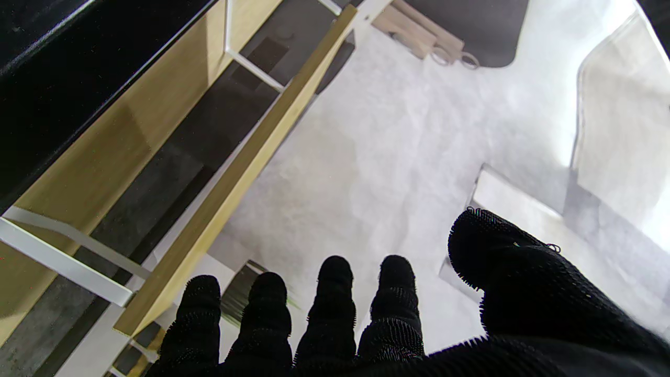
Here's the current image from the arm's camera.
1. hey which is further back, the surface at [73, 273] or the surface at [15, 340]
the surface at [15, 340]
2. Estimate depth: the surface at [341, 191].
54.4 cm
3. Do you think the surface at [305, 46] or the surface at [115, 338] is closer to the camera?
the surface at [115, 338]
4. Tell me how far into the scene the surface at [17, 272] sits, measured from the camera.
31.8 cm
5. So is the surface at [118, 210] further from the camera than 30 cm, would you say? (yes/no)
yes
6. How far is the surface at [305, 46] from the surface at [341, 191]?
31.8 cm
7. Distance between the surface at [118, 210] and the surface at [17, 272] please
14.3 cm
